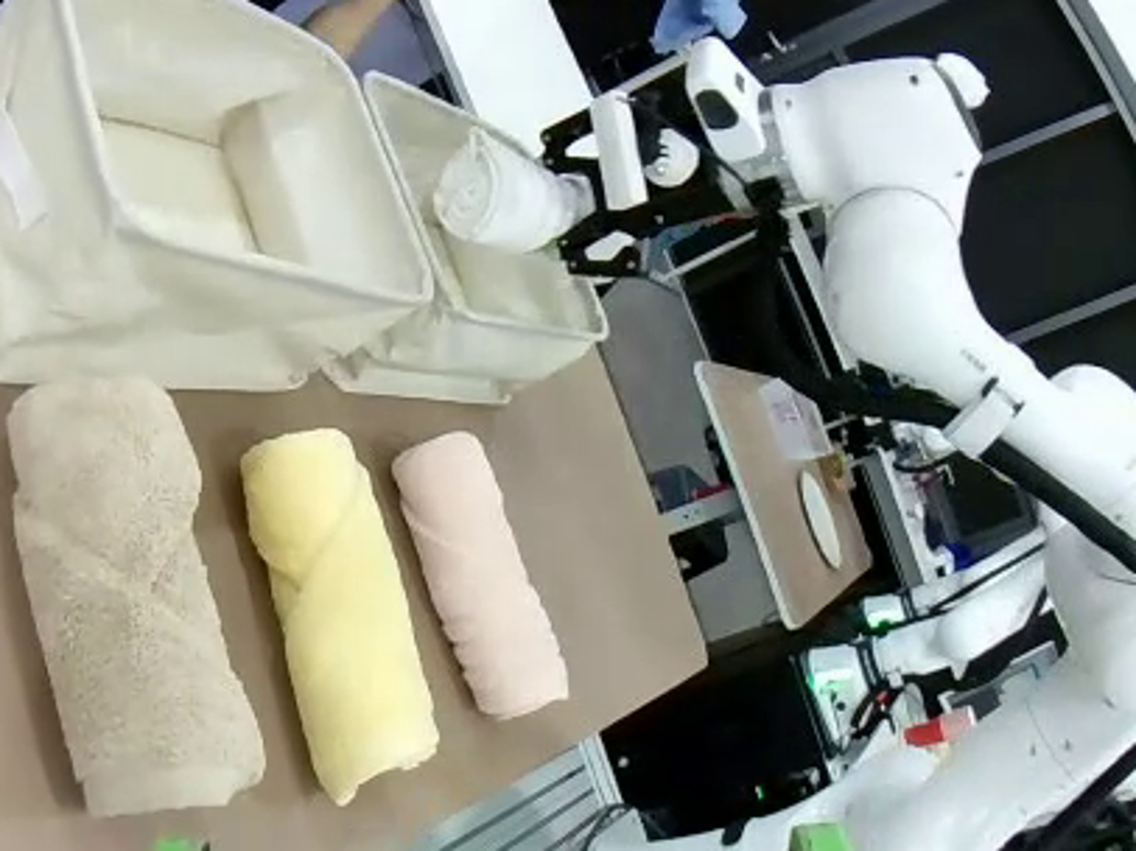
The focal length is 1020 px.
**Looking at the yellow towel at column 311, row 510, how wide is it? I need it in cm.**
Around 7 centimetres, I'd say.

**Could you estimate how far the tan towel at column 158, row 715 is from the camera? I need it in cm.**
That's 42 centimetres.

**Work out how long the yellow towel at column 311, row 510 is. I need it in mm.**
That's around 204 millimetres.

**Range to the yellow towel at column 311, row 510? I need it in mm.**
585 millimetres, roughly.

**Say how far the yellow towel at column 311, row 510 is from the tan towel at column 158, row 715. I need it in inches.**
~8 inches

